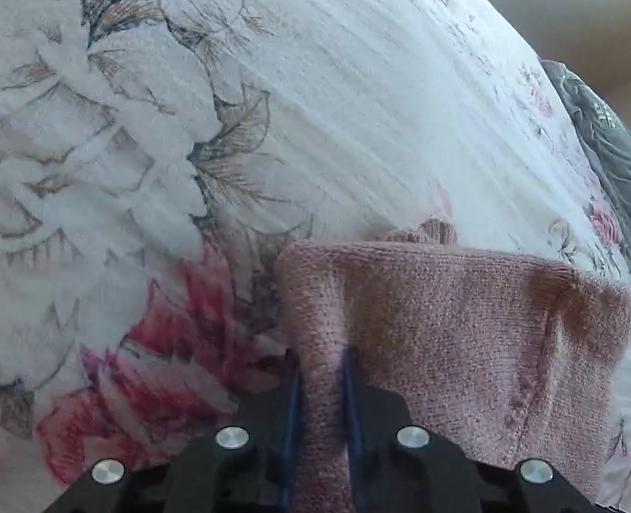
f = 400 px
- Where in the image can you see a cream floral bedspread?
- (254, 52)
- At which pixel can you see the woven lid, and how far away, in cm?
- not in view
